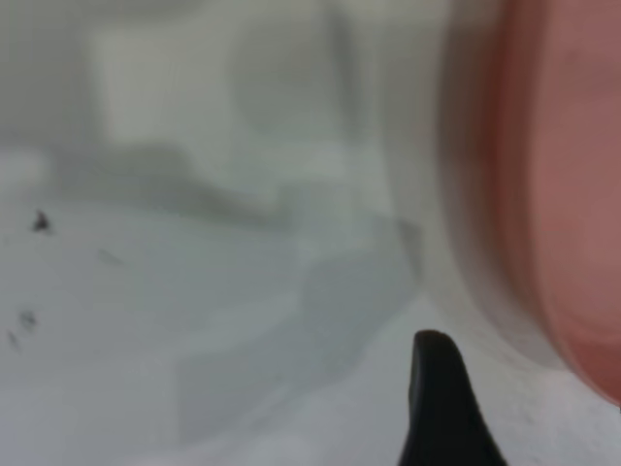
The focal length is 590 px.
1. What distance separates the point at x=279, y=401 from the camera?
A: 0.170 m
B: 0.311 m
A
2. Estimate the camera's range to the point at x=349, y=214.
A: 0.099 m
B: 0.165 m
B
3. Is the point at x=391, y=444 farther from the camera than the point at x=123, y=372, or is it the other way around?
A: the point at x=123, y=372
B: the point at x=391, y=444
B
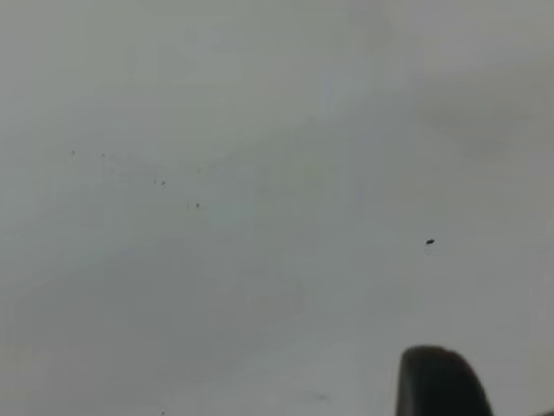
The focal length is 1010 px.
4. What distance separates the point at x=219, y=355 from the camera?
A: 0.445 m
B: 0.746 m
A
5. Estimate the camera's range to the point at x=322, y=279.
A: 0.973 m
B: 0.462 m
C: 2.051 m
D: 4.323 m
B
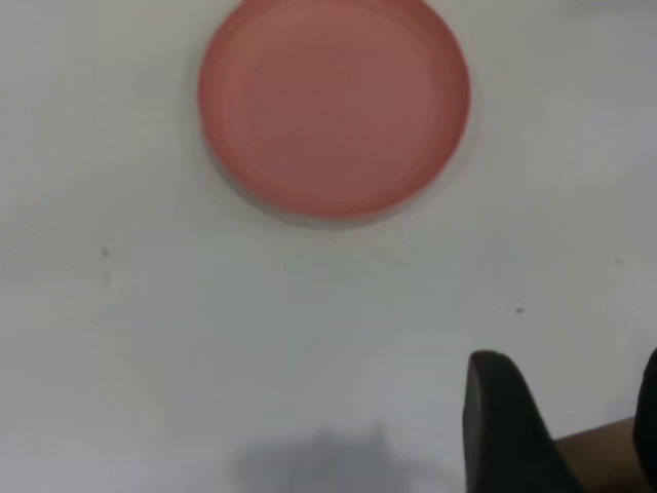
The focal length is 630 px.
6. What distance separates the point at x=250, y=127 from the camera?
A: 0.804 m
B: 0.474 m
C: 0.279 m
B
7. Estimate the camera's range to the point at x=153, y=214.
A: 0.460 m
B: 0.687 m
A
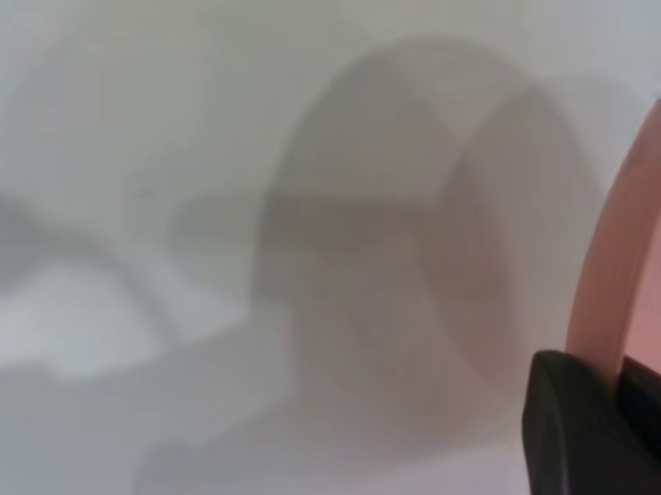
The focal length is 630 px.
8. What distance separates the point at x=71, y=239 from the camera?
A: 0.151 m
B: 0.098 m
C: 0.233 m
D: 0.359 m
A
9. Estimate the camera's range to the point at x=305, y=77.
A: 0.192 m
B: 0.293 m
A
